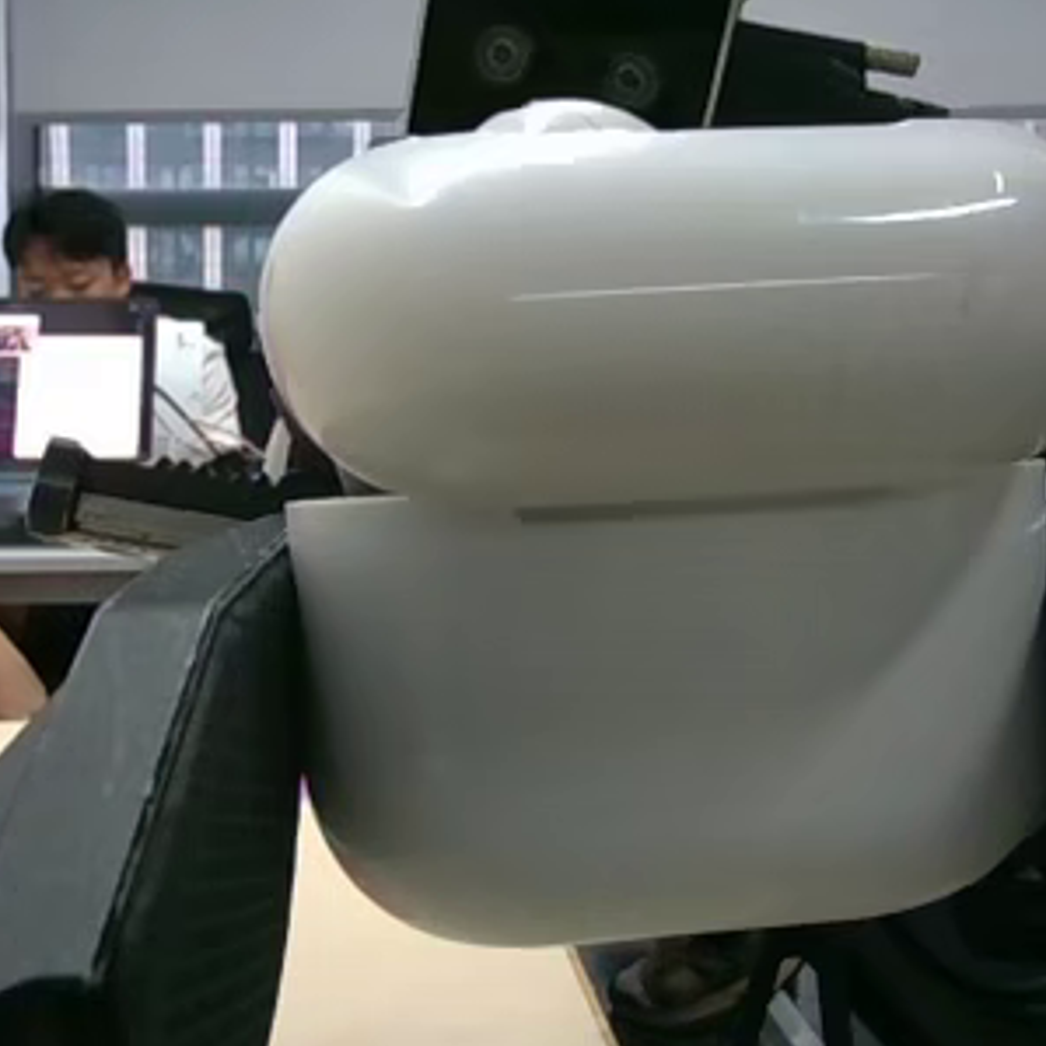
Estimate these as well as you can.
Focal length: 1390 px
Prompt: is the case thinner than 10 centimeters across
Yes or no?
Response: yes

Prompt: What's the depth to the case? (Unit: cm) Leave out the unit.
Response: 9

